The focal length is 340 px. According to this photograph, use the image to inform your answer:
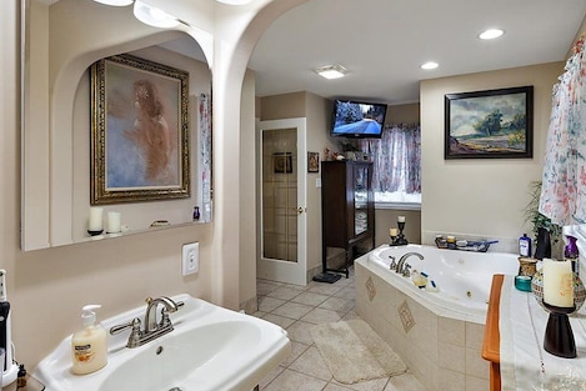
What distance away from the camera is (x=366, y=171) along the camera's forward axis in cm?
487

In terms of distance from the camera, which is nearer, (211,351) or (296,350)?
(211,351)

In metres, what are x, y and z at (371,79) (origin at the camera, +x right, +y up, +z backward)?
(0.89, 1.31, -3.62)

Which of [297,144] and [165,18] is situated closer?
[165,18]

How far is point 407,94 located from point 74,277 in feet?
13.5

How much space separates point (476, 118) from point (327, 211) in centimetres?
214

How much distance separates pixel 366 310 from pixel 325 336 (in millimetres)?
472

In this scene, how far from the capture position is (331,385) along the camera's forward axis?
2.32 metres

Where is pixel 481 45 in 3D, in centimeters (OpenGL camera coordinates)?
(156, 124, -256)

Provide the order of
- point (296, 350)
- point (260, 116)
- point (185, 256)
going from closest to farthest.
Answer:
point (185, 256) → point (296, 350) → point (260, 116)

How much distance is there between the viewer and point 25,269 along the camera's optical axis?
3.43 ft

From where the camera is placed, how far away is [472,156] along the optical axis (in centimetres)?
339

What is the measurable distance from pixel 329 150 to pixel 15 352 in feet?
13.1

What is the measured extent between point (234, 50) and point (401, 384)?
7.50 ft

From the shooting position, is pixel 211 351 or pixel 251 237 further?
pixel 251 237

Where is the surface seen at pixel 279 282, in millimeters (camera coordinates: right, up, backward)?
(-148, -1109, -4423)

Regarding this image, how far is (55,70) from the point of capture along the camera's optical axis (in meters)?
1.07

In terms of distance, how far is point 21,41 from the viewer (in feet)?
3.23

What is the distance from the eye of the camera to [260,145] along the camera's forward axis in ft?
14.7

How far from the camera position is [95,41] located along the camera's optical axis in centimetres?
116

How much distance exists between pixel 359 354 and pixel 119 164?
2.23 m

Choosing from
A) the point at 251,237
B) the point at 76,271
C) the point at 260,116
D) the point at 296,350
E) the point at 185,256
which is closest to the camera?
the point at 76,271

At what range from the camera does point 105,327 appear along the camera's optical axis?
122 centimetres
